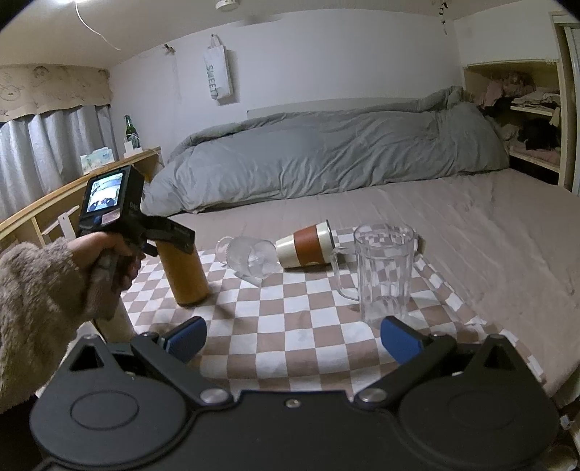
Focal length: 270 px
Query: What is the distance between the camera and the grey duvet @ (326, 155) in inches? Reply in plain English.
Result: Looking through the camera, the grey duvet @ (326, 155) is about 43.9 in away.
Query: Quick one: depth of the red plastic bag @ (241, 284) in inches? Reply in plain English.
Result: The camera can't see the red plastic bag from here.
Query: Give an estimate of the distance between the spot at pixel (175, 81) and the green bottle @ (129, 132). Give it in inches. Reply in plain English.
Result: As the crow flies, the spot at pixel (175, 81) to the green bottle @ (129, 132) is 15.6 in.
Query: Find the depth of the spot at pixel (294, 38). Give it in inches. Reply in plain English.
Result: The camera sees the spot at pixel (294, 38) at a depth of 44.2 in.
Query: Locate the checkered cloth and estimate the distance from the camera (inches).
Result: (290, 326), 14.6 in
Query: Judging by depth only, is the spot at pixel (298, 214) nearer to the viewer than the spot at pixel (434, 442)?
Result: no
